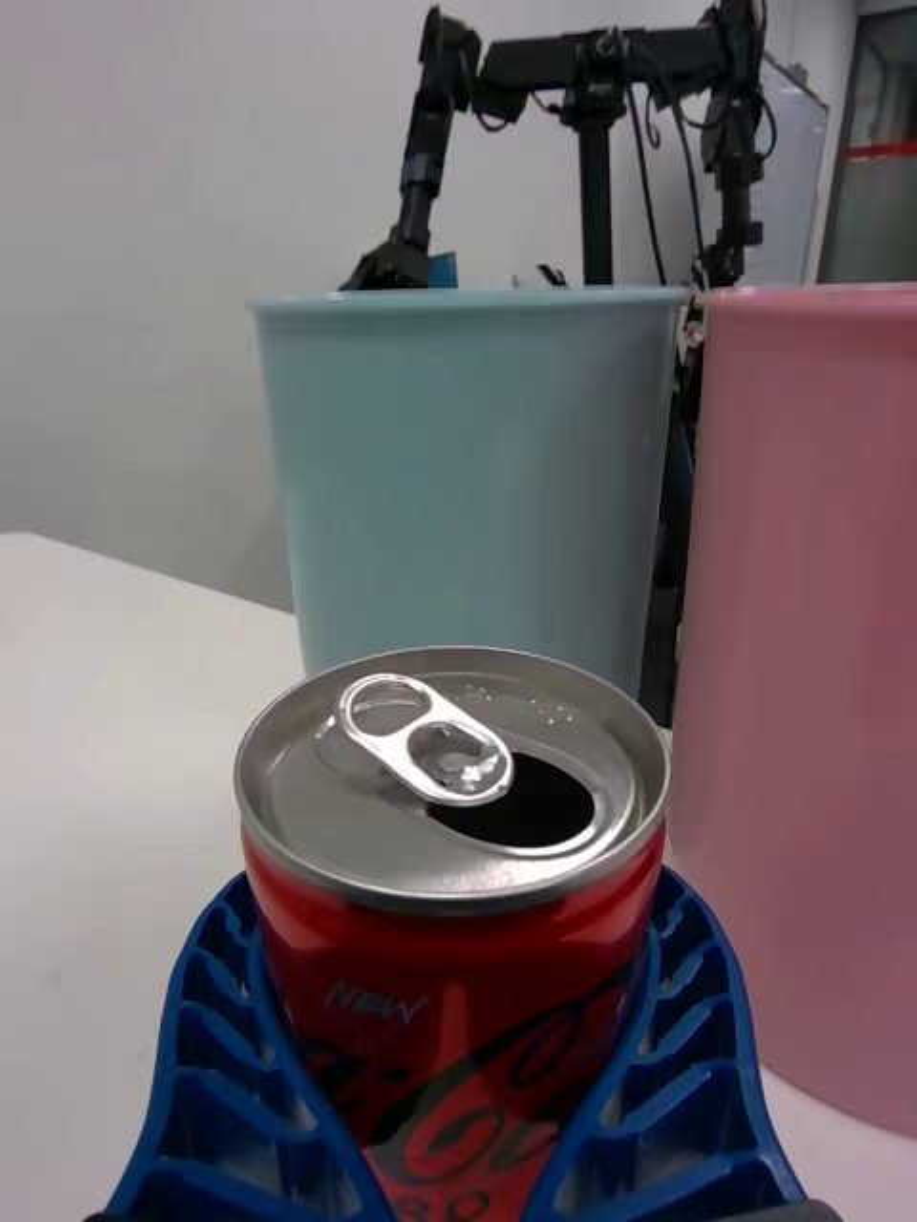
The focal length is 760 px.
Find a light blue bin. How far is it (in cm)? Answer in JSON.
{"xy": [511, 468], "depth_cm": 23.4}
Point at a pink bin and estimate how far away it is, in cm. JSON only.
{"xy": [793, 791], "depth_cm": 19.5}
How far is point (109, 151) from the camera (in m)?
1.280
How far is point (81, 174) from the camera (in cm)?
125.0
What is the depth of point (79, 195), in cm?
125.4
